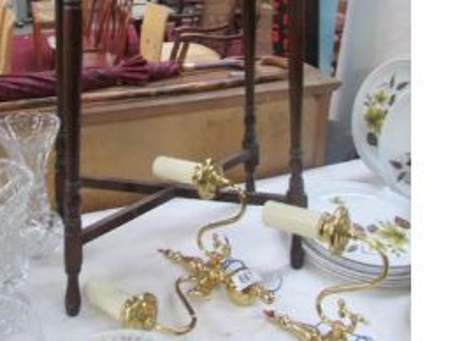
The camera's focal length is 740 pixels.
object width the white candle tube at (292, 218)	3.3 centimetres
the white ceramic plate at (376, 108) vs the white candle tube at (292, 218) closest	the white candle tube
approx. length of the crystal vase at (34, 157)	22.0 centimetres
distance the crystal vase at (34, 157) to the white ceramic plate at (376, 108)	58.1 centimetres
